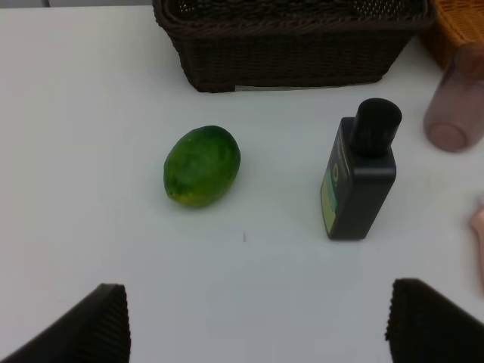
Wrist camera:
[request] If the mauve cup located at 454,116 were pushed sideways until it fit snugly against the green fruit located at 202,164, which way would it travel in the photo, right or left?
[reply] Left
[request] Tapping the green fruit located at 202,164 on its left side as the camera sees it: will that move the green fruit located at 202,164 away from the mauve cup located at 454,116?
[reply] No
